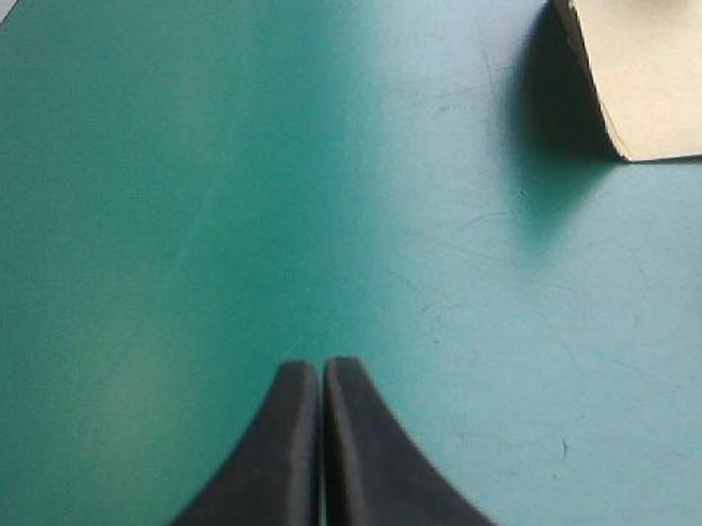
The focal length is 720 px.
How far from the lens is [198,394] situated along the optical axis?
1.005 ft

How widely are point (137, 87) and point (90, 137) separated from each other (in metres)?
0.054

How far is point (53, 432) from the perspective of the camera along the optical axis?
0.298 metres

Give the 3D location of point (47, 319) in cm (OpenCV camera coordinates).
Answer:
(-14.2, 2.7, 33.7)

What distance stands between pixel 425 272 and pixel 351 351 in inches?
2.19

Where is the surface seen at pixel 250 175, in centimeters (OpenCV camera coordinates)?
(-5.6, -4.8, 39.7)

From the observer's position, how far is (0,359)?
0.323m

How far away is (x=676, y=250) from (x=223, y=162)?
0.234 m

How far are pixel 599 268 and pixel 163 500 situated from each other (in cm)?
21.3

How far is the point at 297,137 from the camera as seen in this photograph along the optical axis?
416 mm

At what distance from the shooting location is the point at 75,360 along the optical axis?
0.321 meters

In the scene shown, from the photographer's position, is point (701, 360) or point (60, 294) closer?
point (701, 360)

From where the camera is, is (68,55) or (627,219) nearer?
(627,219)

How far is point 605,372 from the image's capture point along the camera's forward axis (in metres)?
0.304

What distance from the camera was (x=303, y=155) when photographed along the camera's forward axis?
0.406 m

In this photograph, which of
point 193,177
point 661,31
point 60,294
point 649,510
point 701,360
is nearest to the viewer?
point 649,510

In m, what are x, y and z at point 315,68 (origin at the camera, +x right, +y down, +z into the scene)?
(-0.023, -0.126, 0.463)

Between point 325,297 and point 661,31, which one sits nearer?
point 325,297

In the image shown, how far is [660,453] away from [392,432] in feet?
0.726

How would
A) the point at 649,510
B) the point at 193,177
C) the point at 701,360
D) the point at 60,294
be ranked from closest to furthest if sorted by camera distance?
the point at 649,510 < the point at 701,360 < the point at 60,294 < the point at 193,177

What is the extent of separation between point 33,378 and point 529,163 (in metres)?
0.265

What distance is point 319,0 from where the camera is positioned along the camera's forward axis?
1.710 ft

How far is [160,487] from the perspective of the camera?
28.1 cm
